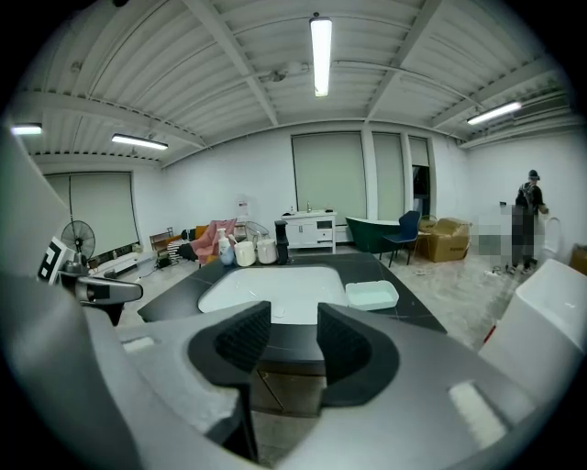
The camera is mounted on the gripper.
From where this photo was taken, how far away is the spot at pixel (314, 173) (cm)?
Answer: About 291 centimetres
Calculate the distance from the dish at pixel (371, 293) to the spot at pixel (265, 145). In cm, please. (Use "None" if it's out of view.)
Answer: About 338 centimetres
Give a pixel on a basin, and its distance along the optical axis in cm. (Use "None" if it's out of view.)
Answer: (275, 287), 46 centimetres
